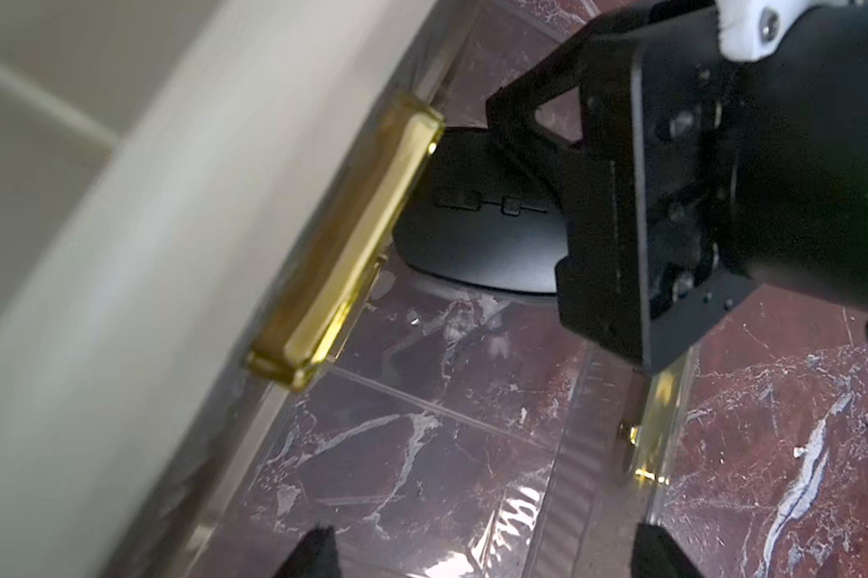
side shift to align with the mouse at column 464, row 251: 0.3 inches left
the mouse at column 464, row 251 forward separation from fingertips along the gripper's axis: 4.4 inches
